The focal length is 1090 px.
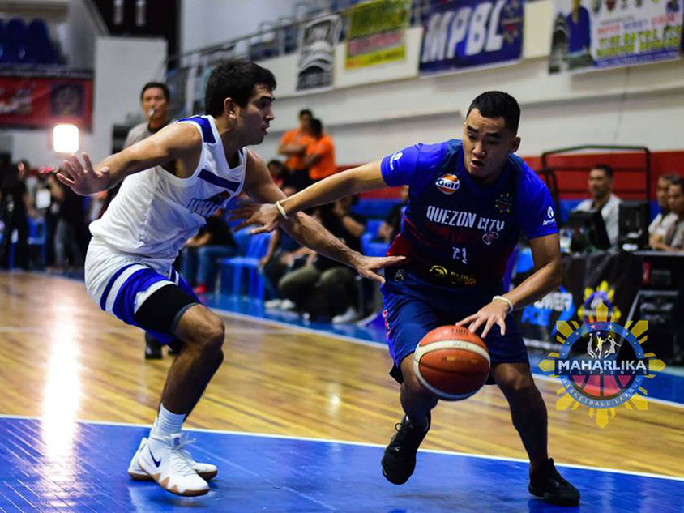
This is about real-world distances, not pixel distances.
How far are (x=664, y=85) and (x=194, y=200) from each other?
7.41 m

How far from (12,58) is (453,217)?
25.3m

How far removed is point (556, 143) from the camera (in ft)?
41.1

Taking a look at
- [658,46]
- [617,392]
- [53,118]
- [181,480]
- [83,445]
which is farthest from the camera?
[53,118]

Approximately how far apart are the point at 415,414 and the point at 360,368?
13.8 ft

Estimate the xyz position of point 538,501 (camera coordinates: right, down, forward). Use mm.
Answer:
(809, 1008, 4468)

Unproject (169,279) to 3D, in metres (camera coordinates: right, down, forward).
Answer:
(-0.77, 0.10, 4.85)

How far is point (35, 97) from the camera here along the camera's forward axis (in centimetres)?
2420

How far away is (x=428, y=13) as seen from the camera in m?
14.0

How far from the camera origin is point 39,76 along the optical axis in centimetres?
2422

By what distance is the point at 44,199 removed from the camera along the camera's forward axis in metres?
20.6

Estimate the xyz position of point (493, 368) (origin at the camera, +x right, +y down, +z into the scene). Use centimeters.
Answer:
(60, 45, 434)

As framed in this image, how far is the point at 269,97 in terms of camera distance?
463cm

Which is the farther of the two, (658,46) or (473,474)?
(658,46)

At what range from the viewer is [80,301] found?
1395cm

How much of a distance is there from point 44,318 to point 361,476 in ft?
24.9

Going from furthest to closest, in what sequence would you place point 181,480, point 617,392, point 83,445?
point 617,392, point 83,445, point 181,480

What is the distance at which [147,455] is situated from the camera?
15.0 feet

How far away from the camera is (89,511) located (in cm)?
407

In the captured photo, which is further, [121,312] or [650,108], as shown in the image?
[650,108]

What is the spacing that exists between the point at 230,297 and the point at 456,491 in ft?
35.4

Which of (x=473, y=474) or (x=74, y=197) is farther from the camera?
(x=74, y=197)

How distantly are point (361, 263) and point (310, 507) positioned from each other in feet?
3.41
